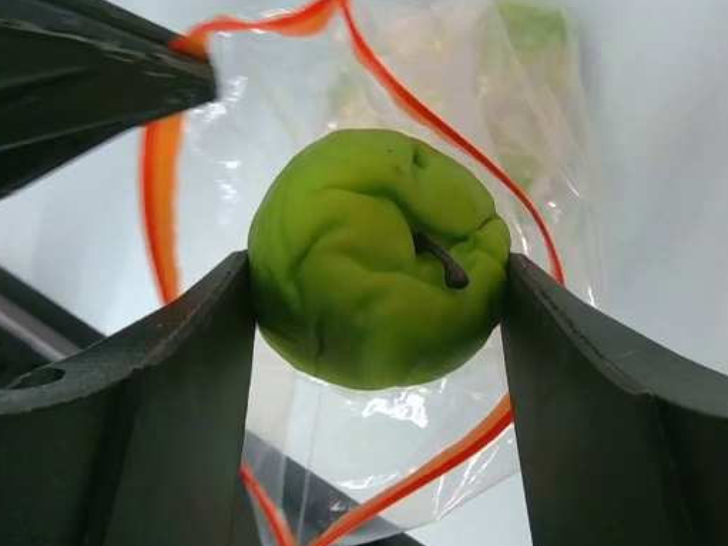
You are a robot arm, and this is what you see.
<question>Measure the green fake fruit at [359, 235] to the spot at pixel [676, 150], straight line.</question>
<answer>Roughly 25.1cm</answer>
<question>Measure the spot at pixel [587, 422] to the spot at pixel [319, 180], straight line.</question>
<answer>Roughly 7.5cm</answer>
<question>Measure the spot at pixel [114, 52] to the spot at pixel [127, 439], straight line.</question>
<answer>Roughly 10.6cm</answer>
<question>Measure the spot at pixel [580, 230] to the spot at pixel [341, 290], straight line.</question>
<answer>Roughly 23.2cm</answer>
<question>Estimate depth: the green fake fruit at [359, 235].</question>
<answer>Roughly 12.2cm</answer>
